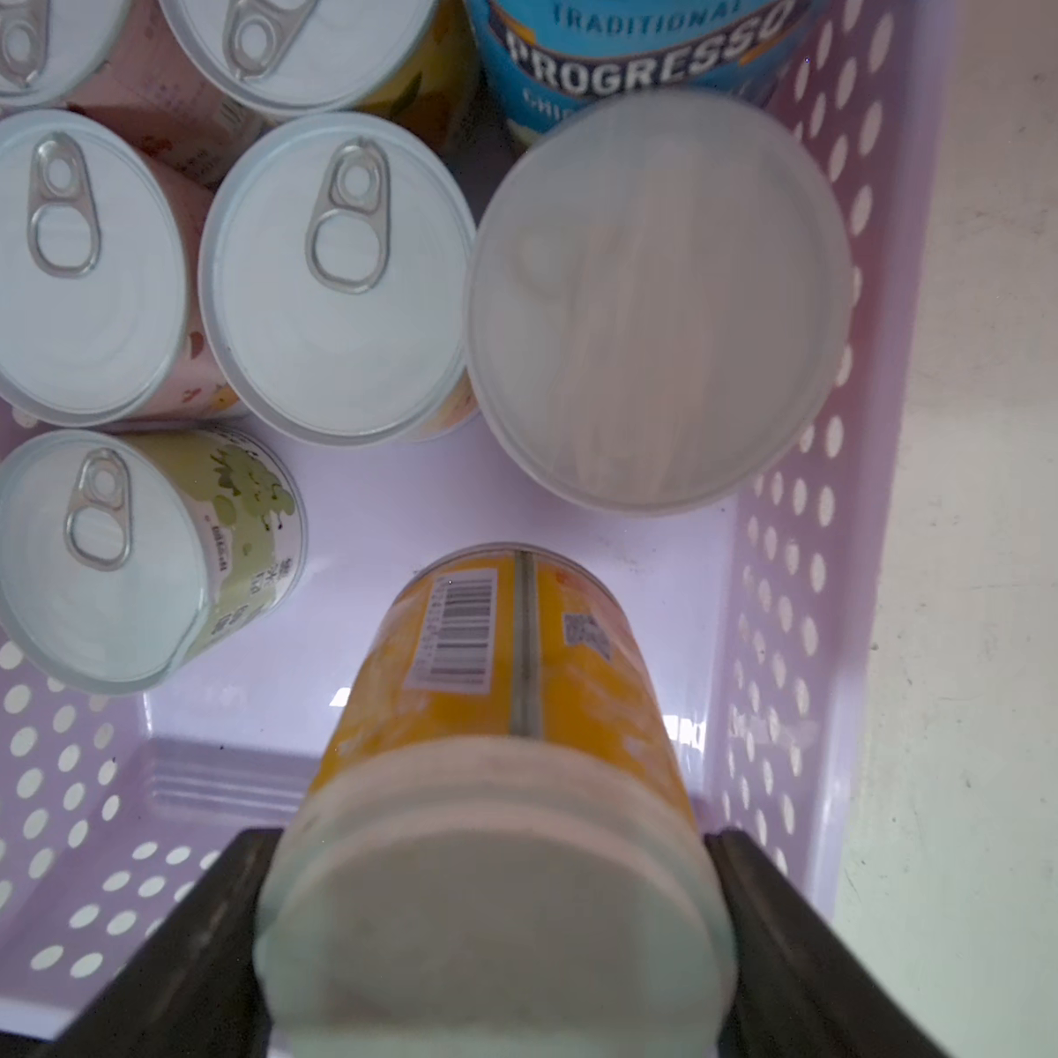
Grasp planning: width of the white lid located at [659, 284]? Answer in a sentence. Answer: Measured across, the white lid located at [659, 284] comes to 3.1 inches.
Ranking the basket located at [77, 802] and the pink-labelled can located at [94, 56] by distance from the camera, which comes out farther? Answer in a sentence. Answer: When the basket located at [77, 802] and the pink-labelled can located at [94, 56] are compared by camera distance, the farther is the basket.
Based on this photo, what's the distance between the taller blue-labelled can located at [570, 53] and the basket located at [77, 802]? Answer in a sentence. Answer: The vector from the taller blue-labelled can located at [570, 53] to the basket located at [77, 802] has a length of 10.9 inches.
